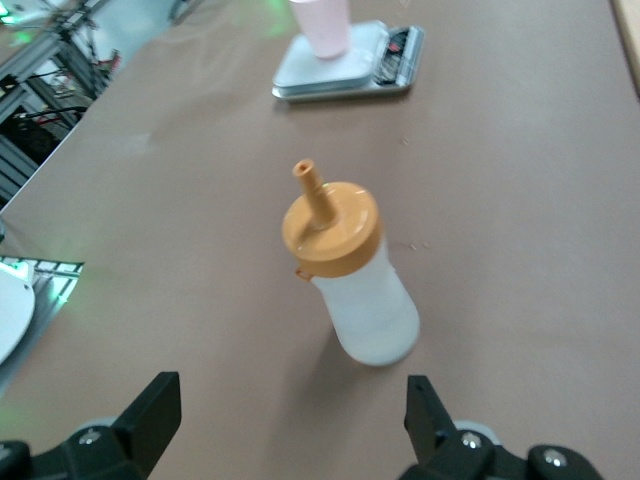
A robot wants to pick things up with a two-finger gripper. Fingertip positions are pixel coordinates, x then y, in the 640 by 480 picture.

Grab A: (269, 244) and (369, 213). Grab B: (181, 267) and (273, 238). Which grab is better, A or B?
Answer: A

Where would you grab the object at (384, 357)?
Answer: [[289, 255], [359, 180]]

